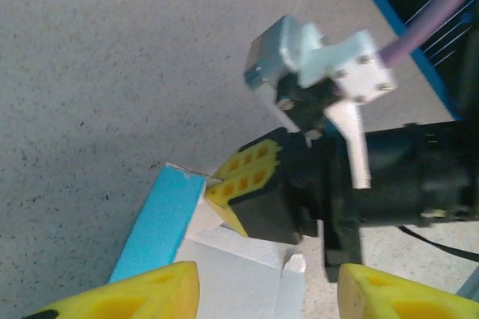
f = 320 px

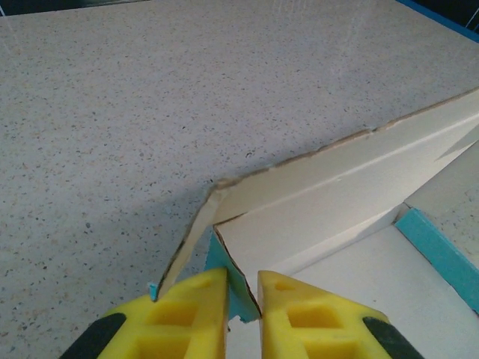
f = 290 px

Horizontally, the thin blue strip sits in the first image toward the left.
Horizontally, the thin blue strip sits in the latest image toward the right.
